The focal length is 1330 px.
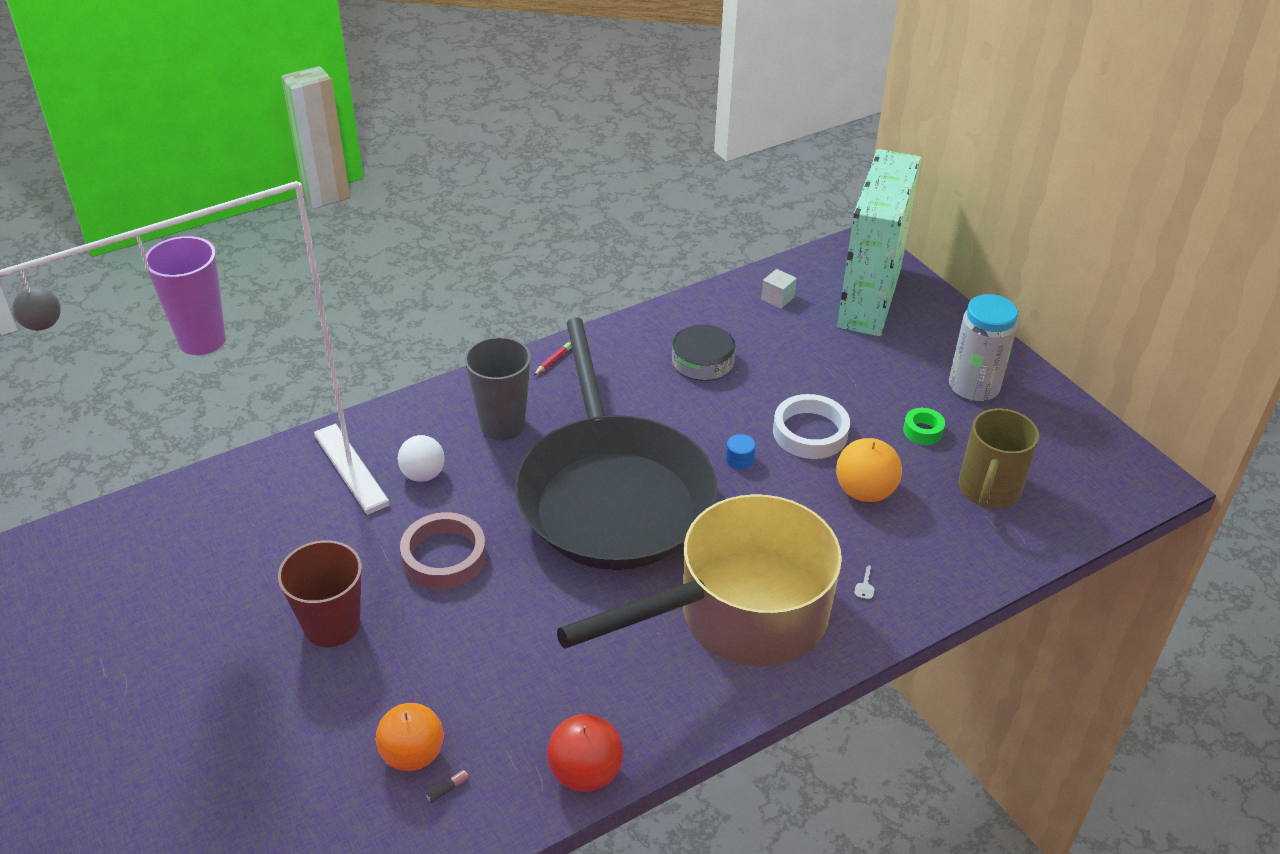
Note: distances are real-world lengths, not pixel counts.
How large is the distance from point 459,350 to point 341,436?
1.554 metres

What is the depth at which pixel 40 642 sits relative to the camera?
4.744ft

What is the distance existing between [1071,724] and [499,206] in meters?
2.202

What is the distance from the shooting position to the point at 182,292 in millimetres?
1333

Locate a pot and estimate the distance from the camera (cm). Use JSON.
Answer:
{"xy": [745, 572], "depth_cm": 153.0}

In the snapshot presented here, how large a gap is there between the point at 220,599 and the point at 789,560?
0.650 meters

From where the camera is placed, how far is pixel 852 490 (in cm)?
159.0

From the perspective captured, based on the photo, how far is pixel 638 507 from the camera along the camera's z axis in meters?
1.603

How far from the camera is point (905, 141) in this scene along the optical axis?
1922mm

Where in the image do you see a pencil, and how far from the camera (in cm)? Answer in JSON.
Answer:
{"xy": [554, 358], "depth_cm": 179.7}

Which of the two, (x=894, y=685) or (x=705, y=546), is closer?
(x=705, y=546)

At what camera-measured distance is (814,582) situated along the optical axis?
4.990ft

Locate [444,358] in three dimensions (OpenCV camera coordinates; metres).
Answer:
(-0.470, -0.165, 3.191)

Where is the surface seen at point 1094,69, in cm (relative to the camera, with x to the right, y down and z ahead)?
(53.9, -42.4, 157.3)

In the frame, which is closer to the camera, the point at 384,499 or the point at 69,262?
the point at 384,499

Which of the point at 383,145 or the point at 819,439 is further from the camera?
the point at 383,145

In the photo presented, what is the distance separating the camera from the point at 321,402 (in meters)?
3.069

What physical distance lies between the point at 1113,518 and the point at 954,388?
273 mm

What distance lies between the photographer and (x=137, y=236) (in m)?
1.295
